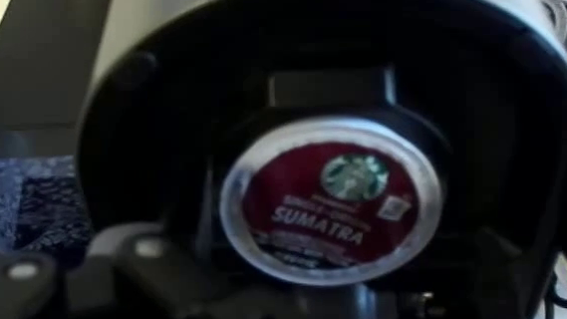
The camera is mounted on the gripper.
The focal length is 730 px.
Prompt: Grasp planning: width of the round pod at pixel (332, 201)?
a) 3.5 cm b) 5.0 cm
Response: b)

